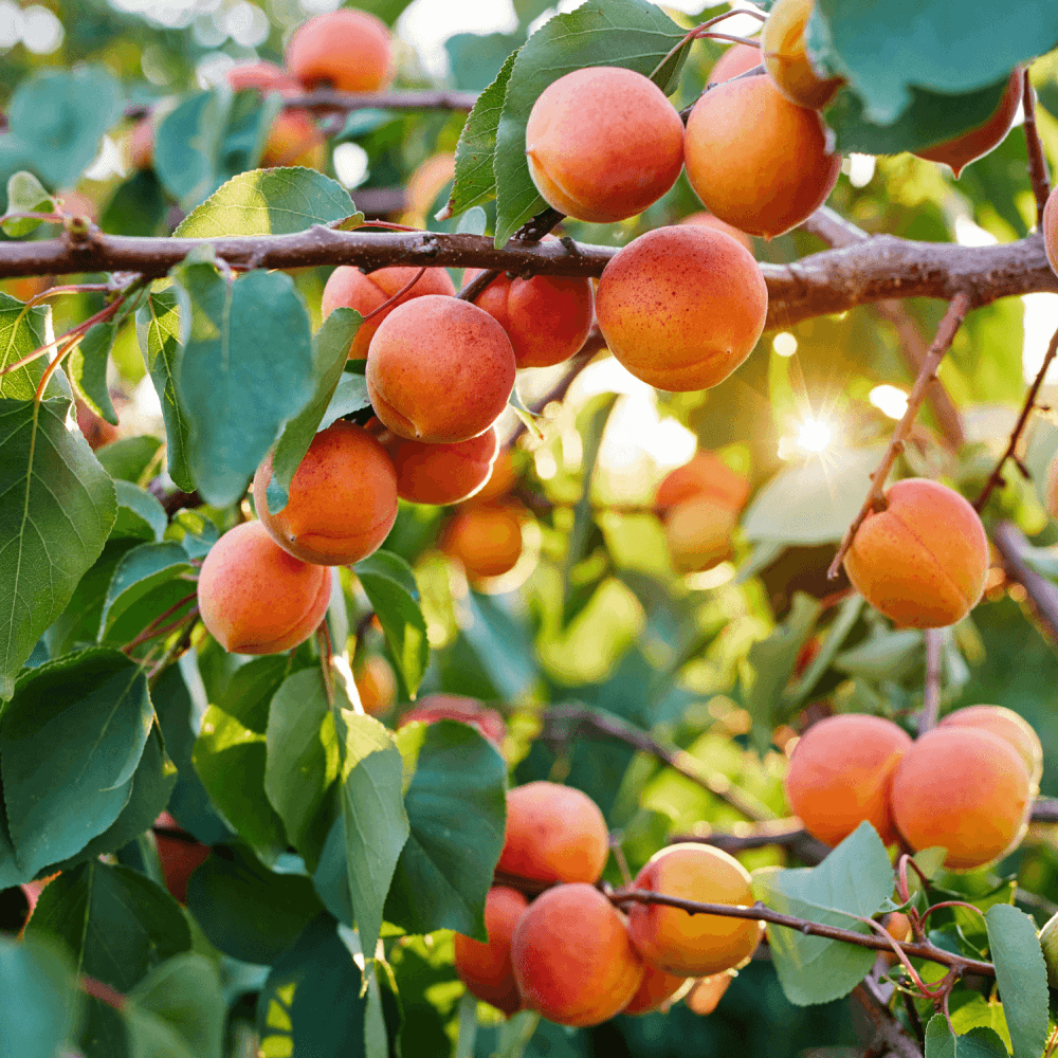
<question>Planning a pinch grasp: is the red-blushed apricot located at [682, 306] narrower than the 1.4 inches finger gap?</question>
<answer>no</answer>
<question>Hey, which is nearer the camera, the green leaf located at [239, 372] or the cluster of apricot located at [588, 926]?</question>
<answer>In this photo, of the green leaf located at [239, 372] and the cluster of apricot located at [588, 926], the one closer to the camera is the green leaf.</answer>
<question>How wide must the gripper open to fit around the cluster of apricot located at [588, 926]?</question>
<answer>Measured across, the cluster of apricot located at [588, 926] comes to 3.8 inches.</answer>
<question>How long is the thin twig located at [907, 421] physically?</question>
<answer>A ruler laid along the thin twig located at [907, 421] would read about 4.0 inches.</answer>
